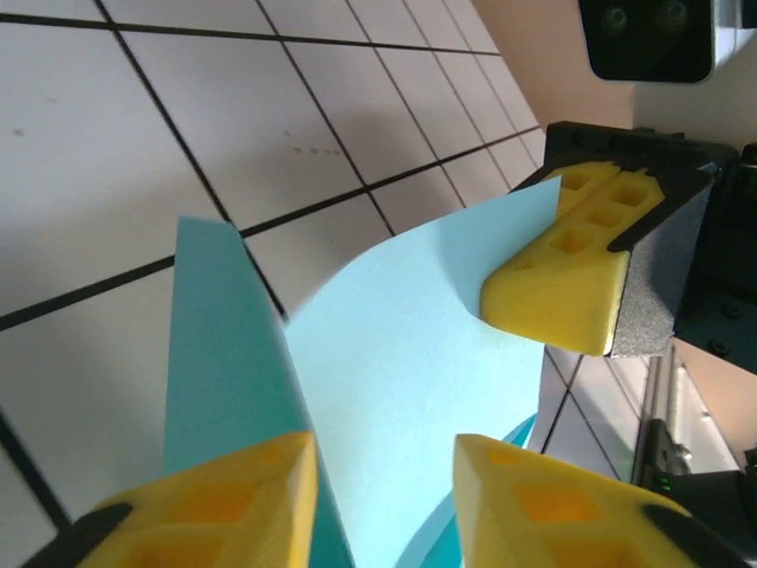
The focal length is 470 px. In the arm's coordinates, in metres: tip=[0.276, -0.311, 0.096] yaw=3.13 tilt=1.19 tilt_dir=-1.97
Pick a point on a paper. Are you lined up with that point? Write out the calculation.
Paper: at (427, 354)
Spot straight below the gripper: (192, 501)
Gap right in the image ≈ 0.024 m
Gap up in the image ≈ 0.032 m
Image right, in the arm's axes = (cos(yaw), sin(yaw)) = (cos(3.13), sin(3.13)) = (-1.000, 0.012)
Image up, in the arm's axes = (-sin(yaw), cos(yaw)) = (-0.012, -1.000)
Move = gap right × image right + gap up × image up = 0.024 × (-1.000, 0.012) + 0.032 × (-0.012, -1.000) = (-0.024, -0.032) m
Goal = tip + move = (0.276, -0.311) + (-0.024, -0.032) = (0.252, -0.343) m
Distance to move = √((-0.024)² + (-0.032)²) = 0.040 m
Lined up (within 0.02 m)? 0.040 ≥ 0.02, so no
